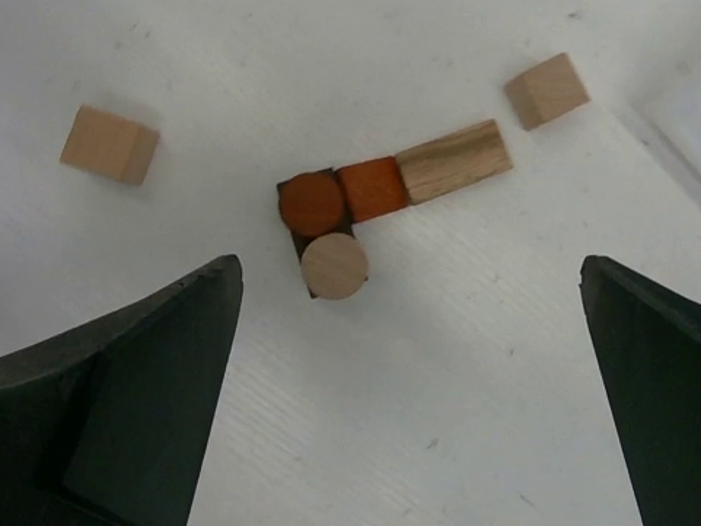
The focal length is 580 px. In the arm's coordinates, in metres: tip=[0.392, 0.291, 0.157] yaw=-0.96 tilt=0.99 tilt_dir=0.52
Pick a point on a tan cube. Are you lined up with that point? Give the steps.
Tan cube: pixel (111, 146)
Going straight down, the gripper lands at: (375, 249)
Error right in the image ≈ -0.128 m
Error up in the image ≈ 0.048 m
Image right, in the arm's axes = (cos(yaw), sin(yaw)) = (cos(-0.96), sin(-0.96)) = (0.574, -0.819)
Image up, in the arm's axes = (-sin(yaw), cos(yaw)) = (0.819, 0.574)
Move = error right × image right + error up × image up = -0.128 × (0.574, -0.819) + 0.048 × (0.819, 0.574) = (-0.034, 0.132) m
Target = tip + move = (0.392, 0.291) + (-0.034, 0.132) = (0.358, 0.423) m
Distance to move = √((-0.034)² + 0.132²) = 0.136 m
Lined up (within 0.02 m)? 0.136 ≥ 0.02, so no
